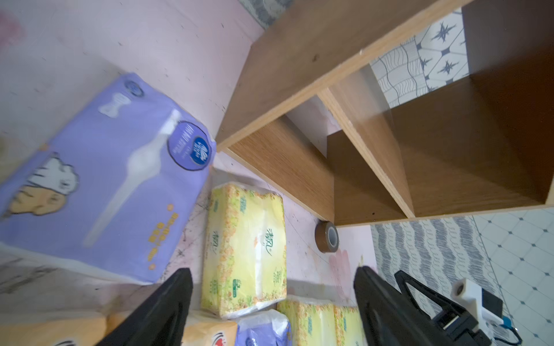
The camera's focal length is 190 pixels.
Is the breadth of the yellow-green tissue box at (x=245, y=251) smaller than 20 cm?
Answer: yep
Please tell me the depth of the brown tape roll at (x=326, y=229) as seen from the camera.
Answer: 39.5 cm
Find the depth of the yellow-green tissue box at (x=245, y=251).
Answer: 21.6 cm
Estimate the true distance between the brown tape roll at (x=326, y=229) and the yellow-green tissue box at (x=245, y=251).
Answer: 22.8 cm
